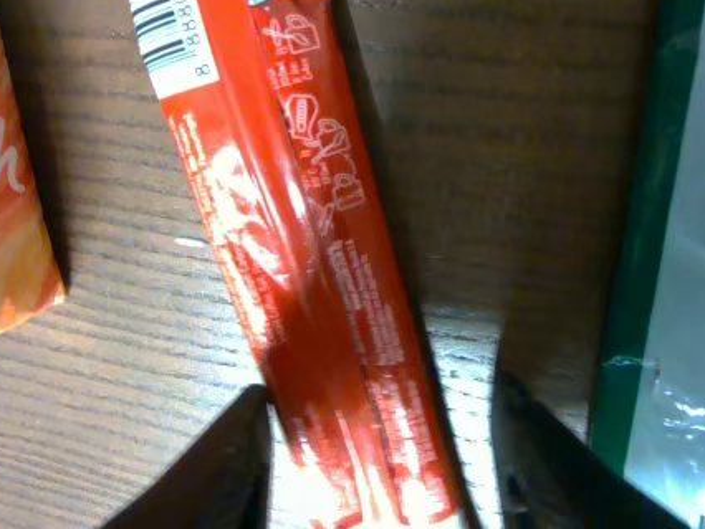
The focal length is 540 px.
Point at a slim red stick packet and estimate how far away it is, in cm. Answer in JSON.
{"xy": [230, 7], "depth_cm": 7.4}
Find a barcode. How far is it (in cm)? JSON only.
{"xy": [164, 35], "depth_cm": 7.6}
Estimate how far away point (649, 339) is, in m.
0.082
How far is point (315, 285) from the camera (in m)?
0.086
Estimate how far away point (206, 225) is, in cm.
8.6
